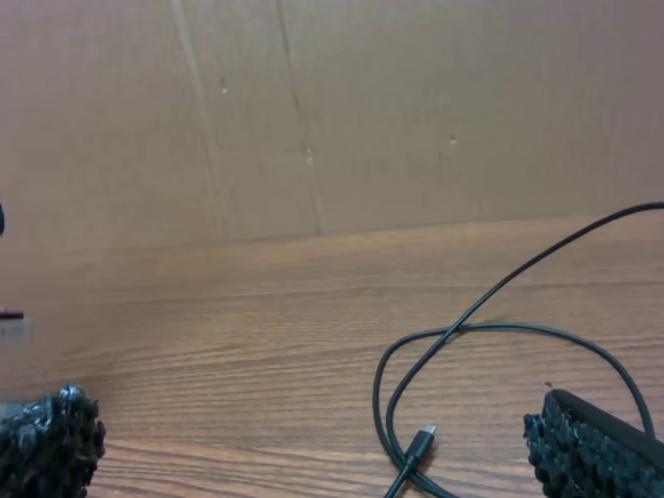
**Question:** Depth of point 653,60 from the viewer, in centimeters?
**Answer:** About 49.9 cm.

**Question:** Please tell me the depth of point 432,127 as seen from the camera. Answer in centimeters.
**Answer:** About 57.5 cm.

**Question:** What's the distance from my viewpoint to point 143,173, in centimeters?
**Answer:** About 68.4 cm.

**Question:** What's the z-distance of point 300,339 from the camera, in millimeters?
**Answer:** About 440 mm.

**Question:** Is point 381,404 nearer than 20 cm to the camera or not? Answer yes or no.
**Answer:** No.

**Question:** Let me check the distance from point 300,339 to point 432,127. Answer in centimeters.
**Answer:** About 32.0 cm.

